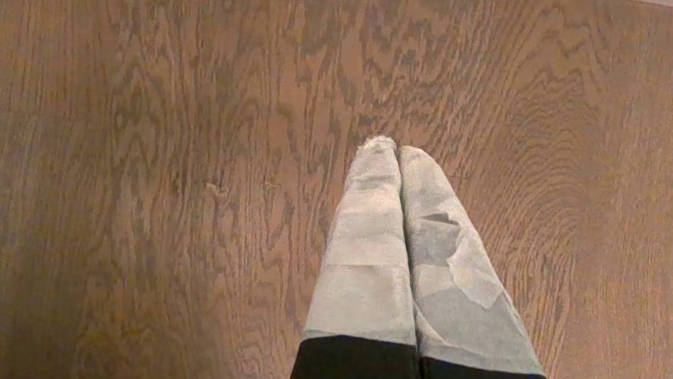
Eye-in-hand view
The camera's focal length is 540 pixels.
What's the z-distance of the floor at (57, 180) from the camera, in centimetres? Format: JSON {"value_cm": 58.7}
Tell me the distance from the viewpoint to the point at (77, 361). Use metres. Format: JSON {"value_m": 0.593}
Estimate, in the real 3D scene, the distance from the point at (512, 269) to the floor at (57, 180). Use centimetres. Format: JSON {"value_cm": 51.6}
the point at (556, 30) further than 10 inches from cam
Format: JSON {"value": true}
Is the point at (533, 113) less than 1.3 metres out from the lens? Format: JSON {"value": true}
